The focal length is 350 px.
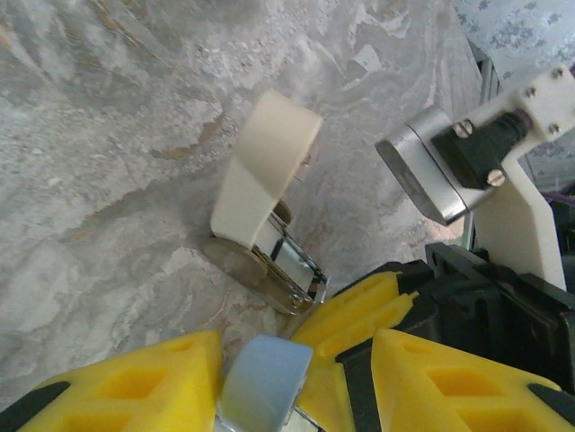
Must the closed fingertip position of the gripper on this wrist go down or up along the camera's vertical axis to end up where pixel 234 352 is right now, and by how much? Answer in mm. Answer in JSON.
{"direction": "down", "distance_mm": 20}

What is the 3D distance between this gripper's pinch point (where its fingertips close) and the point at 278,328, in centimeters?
7.2

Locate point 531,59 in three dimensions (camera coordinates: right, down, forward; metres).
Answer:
(0.338, -0.221, 0.492)

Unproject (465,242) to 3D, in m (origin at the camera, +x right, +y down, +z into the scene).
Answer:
(0.172, 0.026, 0.347)

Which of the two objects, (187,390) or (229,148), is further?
(229,148)

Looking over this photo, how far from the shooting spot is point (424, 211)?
151mm

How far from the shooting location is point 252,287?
0.147m

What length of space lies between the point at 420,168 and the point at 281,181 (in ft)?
0.225

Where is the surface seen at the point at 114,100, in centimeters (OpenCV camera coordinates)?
(-6.0, -3.9, 11.8)

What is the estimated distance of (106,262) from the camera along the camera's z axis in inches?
4.39

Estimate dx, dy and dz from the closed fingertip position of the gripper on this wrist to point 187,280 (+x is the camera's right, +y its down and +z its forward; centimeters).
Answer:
(-4.0, -1.1, 3.8)

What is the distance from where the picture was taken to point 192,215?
0.136 m

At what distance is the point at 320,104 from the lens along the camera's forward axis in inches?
7.92

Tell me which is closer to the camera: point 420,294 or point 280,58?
point 420,294

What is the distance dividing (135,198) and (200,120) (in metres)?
0.043

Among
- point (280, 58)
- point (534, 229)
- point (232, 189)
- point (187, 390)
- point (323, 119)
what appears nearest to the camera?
point (187, 390)

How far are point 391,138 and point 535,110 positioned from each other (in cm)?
4.5

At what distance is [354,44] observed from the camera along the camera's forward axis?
23.5cm

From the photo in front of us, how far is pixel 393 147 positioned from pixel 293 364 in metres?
0.085

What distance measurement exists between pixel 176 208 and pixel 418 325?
0.094 m

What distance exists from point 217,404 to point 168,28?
13.2 centimetres

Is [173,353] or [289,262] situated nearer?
[173,353]

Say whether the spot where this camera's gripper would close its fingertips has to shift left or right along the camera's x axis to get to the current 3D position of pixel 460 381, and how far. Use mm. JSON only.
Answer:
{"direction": "right", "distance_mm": 32}

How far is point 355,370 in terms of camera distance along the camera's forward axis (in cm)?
11.9

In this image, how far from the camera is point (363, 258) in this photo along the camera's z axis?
21.8 cm

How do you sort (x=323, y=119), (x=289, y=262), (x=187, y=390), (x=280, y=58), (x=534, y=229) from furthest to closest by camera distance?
(x=323, y=119), (x=280, y=58), (x=289, y=262), (x=534, y=229), (x=187, y=390)

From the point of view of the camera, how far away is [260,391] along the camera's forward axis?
8.2cm
